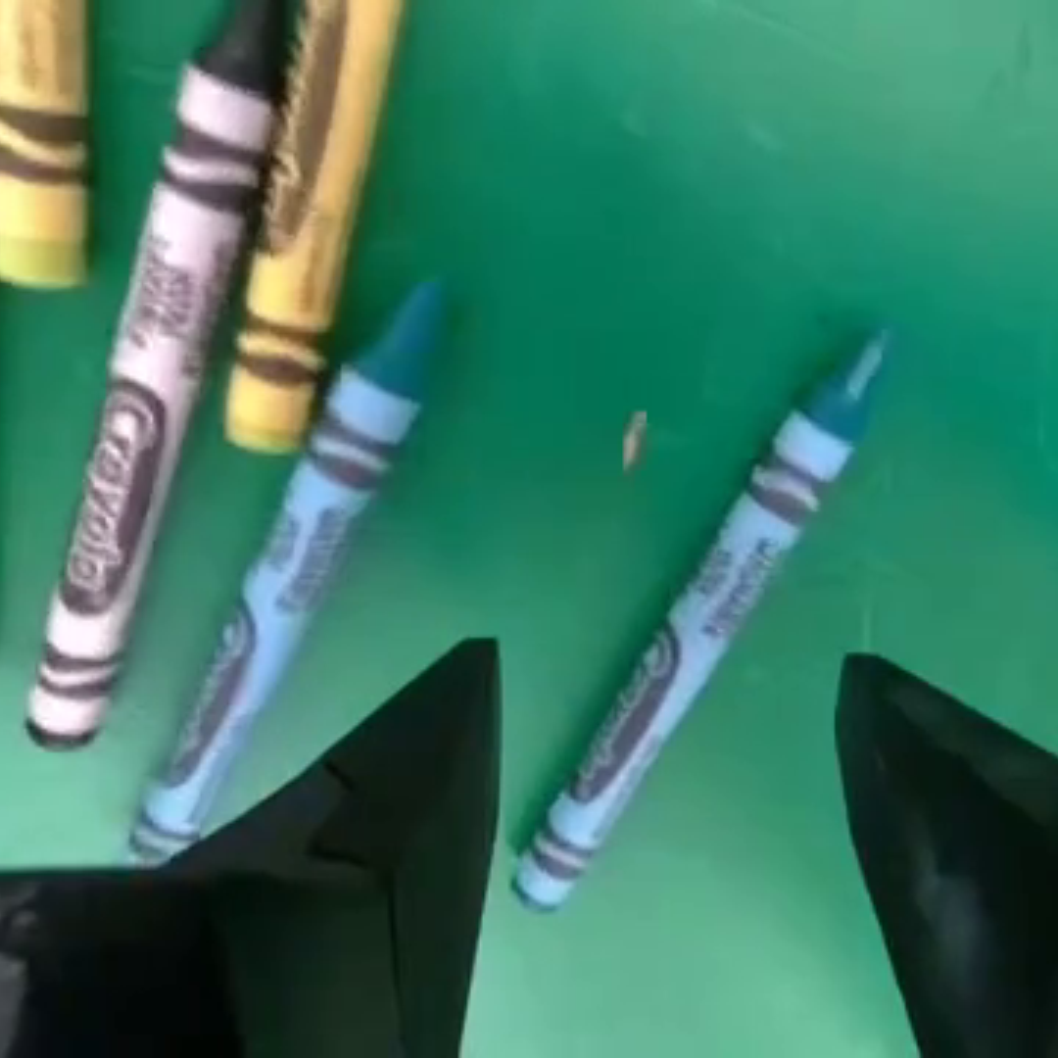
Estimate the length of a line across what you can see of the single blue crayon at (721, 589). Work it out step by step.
True span ≈ 8.6 cm
Endpoints: (524, 903), (883, 334)
Span in the image = sqrt((883 - 524)^2 + (903 - 334)^2) = 673 px
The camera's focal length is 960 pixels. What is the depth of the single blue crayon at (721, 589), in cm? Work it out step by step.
Distance from the camera = focal length * true span / span in the image = 960 * 8.6 / 673 = 12.3 cm
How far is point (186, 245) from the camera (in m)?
0.09
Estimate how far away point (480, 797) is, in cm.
8.9
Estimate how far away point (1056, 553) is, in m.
0.12
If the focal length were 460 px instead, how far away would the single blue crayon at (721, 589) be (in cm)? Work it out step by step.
Distance from the camera = focal length * true span / span in the image = 460 * 8.6 / 673 = 5.9 cm
